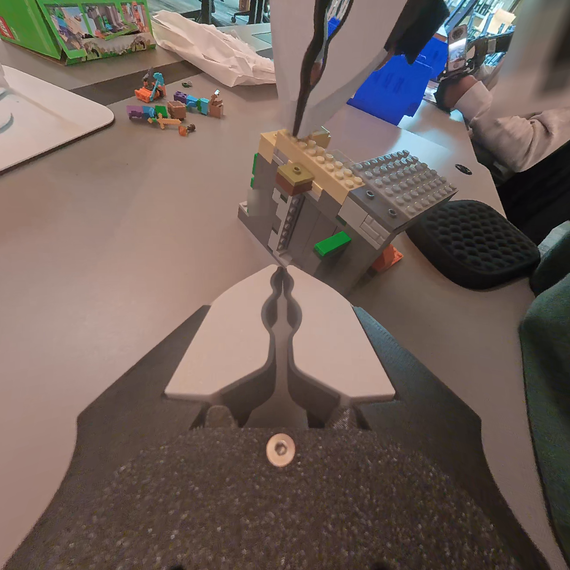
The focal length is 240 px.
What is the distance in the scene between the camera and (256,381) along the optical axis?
68 millimetres

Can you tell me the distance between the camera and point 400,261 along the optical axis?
25.9 centimetres

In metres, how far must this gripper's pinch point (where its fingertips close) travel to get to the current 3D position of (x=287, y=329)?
0.058

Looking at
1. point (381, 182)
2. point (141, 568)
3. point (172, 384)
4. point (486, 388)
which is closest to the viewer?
point (141, 568)

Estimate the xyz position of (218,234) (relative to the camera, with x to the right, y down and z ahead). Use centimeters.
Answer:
(-6.1, -4.7, 21.9)

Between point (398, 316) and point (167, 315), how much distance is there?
0.190 m

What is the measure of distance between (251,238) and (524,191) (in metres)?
0.994

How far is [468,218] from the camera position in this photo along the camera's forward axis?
0.311m

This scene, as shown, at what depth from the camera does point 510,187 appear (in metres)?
0.787

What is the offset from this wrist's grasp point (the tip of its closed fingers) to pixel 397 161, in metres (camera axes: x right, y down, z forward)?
(0.075, -0.072, 0.014)

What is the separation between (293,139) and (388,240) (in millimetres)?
85

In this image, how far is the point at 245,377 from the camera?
0.220 feet

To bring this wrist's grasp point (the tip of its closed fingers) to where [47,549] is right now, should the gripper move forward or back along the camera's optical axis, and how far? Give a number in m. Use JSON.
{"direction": "back", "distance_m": 0.104}

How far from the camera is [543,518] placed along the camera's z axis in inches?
5.93

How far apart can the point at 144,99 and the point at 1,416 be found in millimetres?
368

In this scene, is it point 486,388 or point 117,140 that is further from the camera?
point 117,140

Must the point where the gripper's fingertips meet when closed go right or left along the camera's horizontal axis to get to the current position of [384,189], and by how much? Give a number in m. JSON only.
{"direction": "right", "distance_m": 0.059}

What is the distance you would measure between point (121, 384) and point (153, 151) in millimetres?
283

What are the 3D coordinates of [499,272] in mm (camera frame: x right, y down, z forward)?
(234, -14, 260)

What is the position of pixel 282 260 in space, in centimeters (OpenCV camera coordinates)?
(-0.2, -2.2, 21.1)

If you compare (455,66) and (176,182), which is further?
(455,66)

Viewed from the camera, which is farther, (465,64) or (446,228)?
(465,64)

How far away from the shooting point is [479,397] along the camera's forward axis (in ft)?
0.618

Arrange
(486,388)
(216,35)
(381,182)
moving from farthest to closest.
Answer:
(216,35), (486,388), (381,182)

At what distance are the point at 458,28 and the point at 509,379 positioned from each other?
0.915 metres

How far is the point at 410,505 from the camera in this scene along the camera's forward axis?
0.138 ft

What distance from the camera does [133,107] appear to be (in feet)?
0.902
